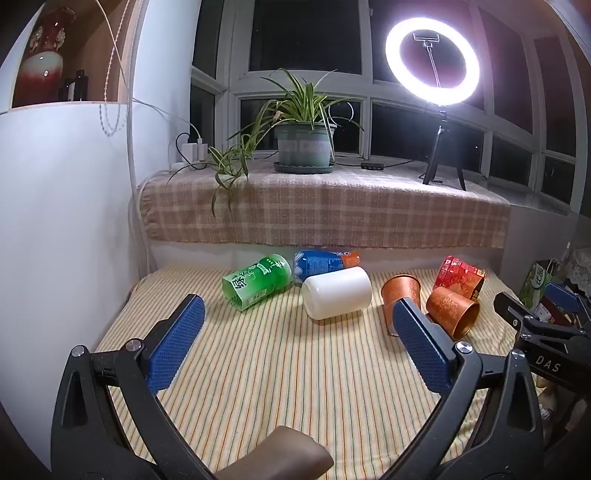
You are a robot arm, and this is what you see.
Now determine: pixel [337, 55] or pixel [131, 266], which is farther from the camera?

pixel [337, 55]

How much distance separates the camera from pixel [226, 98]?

approximately 95.8 centimetres

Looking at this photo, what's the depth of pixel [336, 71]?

approximately 94.6 centimetres

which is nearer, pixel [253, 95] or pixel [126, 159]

pixel [126, 159]

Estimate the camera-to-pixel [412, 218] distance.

approximately 42.2 centimetres

